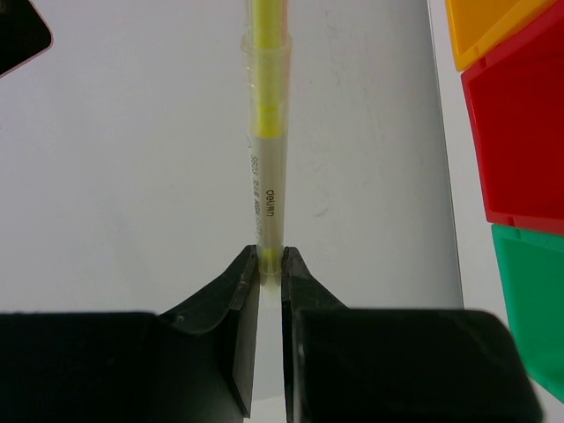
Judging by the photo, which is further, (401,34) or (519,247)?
(401,34)

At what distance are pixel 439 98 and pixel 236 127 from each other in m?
0.325

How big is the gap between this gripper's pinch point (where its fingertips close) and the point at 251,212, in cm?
43.6

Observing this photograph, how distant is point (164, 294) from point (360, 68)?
51.2 centimetres

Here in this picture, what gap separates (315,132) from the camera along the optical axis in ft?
1.888

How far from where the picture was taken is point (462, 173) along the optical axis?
48.7 cm

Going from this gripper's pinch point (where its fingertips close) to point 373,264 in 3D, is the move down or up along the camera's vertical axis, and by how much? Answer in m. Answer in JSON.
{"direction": "down", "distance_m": 0.075}

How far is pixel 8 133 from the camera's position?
0.544 metres

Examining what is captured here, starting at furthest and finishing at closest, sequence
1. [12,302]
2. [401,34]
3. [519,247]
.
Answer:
1. [12,302]
2. [401,34]
3. [519,247]

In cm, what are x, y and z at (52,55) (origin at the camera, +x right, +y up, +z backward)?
(-35.0, 24.2, -51.4)

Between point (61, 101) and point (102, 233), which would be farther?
point (102, 233)

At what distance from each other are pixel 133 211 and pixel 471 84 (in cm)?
52.0

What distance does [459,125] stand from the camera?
1.506 ft

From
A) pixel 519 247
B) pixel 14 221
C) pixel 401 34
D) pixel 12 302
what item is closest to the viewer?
pixel 519 247

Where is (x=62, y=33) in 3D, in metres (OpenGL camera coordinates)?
(-0.331, 0.272, -0.507)

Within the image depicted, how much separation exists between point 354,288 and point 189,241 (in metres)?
0.319

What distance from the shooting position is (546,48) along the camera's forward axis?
0.670ft

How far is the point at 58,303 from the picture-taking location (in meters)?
0.625

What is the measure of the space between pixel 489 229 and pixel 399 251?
0.687 feet

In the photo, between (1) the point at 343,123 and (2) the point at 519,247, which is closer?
(2) the point at 519,247

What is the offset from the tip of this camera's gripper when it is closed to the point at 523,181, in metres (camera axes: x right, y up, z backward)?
(0.186, 0.043, -0.107)

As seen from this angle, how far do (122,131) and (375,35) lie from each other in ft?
1.391

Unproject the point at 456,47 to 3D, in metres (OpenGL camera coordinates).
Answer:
(0.129, 0.127, -0.255)

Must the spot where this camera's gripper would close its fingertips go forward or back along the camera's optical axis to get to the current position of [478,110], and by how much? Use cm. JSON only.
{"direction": "forward", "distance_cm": 10.7}

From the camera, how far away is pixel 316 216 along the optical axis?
2.029 feet

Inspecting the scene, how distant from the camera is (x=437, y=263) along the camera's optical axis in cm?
63.4

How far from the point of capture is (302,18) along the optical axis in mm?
526
